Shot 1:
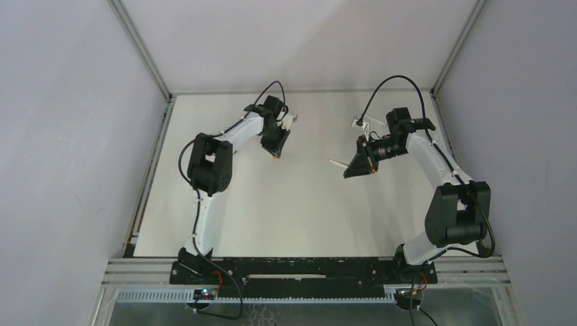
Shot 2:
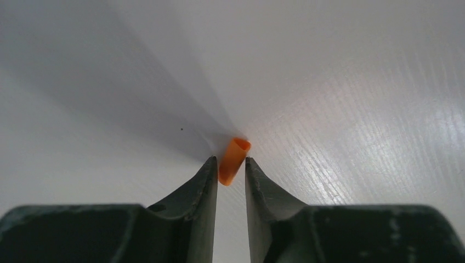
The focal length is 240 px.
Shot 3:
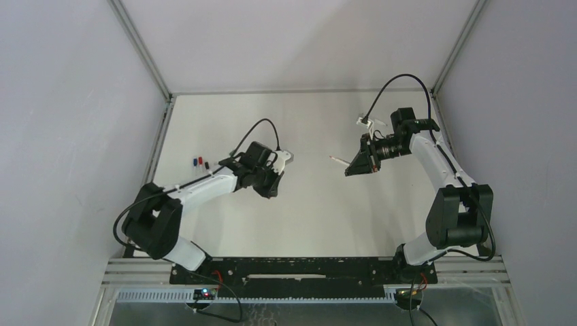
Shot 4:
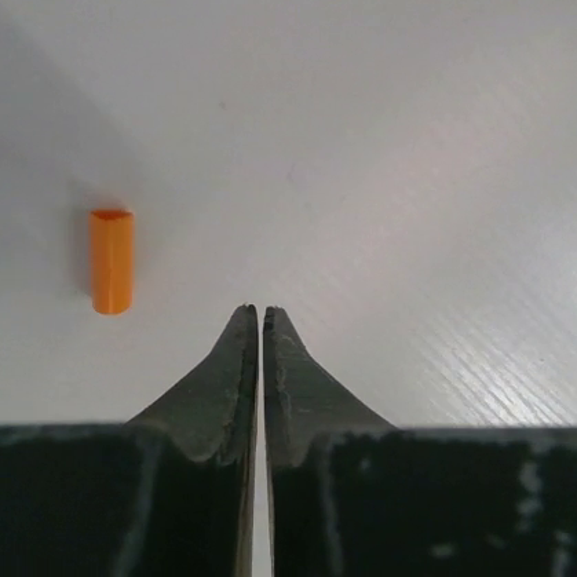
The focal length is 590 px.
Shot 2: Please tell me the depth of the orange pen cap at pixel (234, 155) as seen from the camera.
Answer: 14.3cm from the camera.
